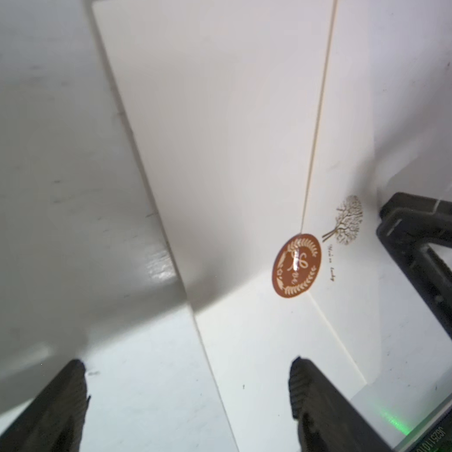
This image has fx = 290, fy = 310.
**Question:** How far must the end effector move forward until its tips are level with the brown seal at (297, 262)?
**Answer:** Something like 4.7 centimeters.

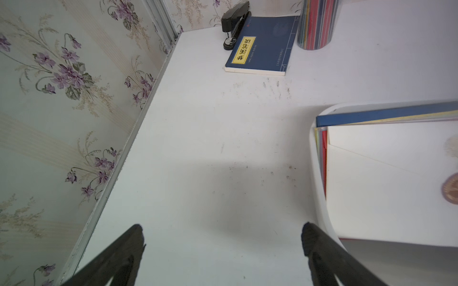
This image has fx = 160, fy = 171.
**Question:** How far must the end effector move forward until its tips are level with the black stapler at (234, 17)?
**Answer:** Something like 37.7 centimeters.

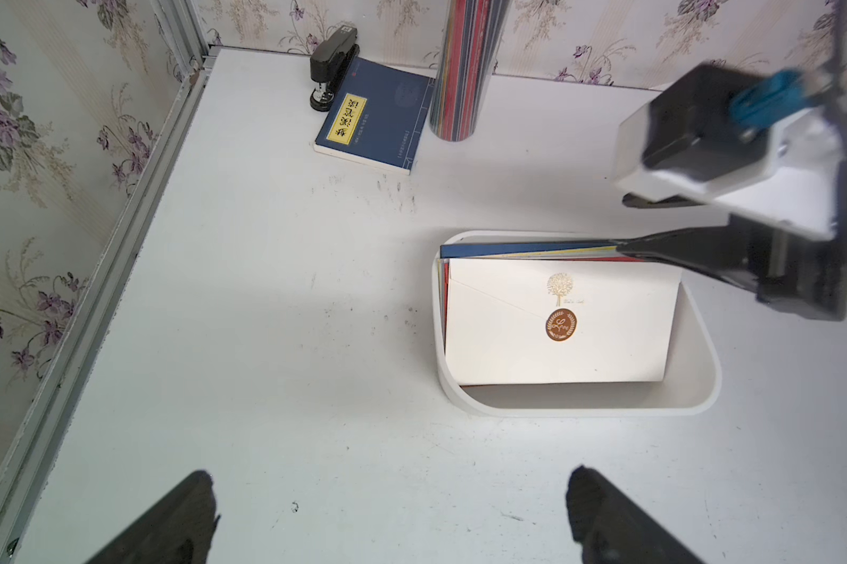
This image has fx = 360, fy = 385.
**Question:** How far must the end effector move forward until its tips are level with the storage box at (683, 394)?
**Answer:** Something like 18.7 centimeters.

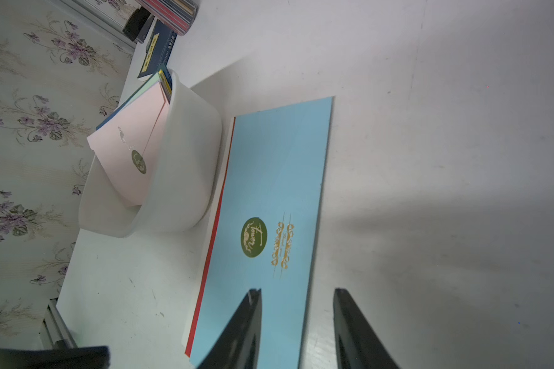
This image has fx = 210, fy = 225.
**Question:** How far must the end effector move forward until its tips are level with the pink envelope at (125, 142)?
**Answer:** Something like 19.3 centimeters.

